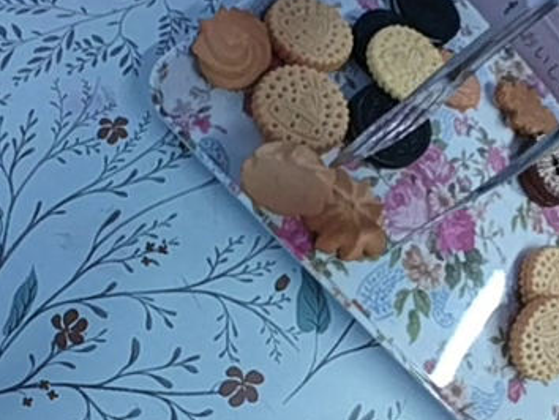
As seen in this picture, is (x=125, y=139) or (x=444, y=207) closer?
(x=125, y=139)

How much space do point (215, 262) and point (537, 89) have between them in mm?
241

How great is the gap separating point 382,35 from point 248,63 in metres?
0.078

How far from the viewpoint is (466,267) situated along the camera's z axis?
272mm

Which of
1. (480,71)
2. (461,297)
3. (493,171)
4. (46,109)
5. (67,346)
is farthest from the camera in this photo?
(480,71)

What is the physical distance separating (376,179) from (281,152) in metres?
0.061

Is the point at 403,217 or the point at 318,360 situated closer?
the point at 318,360

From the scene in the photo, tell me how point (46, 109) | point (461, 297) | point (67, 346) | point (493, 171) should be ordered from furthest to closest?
point (493, 171)
point (461, 297)
point (46, 109)
point (67, 346)

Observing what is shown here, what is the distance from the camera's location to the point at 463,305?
26.5 cm

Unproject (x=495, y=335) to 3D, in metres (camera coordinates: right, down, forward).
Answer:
(0.116, 0.066, 0.267)

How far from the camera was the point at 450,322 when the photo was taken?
260 mm

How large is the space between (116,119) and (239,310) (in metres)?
0.102

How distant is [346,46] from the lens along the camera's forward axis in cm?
27.3

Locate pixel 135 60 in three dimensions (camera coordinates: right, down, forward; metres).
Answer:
(-0.069, -0.072, 0.246)

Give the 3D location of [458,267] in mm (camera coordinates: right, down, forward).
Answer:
(94, 30, 270)

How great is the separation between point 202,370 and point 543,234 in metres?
0.217

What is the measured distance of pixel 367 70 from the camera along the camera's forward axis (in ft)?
0.916

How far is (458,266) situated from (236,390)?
0.132 meters

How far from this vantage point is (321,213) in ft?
0.799

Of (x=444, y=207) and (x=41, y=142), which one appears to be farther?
(x=444, y=207)

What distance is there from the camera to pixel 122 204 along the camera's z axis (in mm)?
225

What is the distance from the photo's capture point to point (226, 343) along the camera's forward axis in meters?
0.223

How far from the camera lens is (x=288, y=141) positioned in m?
0.239
